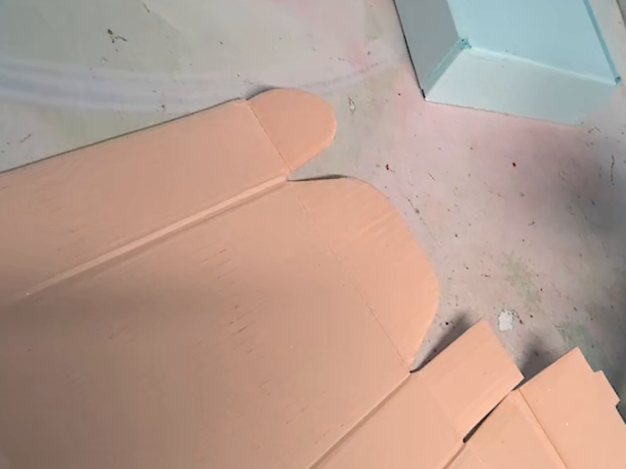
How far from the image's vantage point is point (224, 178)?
0.824 ft

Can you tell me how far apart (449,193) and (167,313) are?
16.7 centimetres

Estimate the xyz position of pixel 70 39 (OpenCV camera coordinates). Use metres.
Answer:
(-0.094, -0.072, 0.248)

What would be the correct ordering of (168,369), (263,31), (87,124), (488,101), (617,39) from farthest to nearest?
(617,39), (488,101), (263,31), (87,124), (168,369)

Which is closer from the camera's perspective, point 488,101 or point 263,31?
point 263,31

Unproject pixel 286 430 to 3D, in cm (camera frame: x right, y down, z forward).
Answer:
(-0.9, 7.3, 21.6)

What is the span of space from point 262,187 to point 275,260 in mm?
33

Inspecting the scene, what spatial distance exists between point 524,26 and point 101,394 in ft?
0.972

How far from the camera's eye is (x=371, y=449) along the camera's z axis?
22.7cm

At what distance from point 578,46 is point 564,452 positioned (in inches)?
9.75

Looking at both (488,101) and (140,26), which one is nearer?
(140,26)

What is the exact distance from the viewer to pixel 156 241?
0.228m

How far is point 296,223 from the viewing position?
25.7 centimetres

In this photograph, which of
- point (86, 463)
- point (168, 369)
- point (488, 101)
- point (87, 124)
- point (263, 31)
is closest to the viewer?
point (86, 463)

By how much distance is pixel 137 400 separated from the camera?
201 millimetres

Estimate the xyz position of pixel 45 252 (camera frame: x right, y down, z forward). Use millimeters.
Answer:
(-90, 7, 210)

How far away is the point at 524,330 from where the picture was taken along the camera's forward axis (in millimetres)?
291

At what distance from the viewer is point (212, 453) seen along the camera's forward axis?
0.202 metres

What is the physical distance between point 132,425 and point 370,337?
0.335 ft

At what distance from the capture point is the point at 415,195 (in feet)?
0.969

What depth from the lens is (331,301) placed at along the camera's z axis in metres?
0.247

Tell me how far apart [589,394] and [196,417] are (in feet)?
0.657

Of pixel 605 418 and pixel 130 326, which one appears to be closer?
pixel 130 326
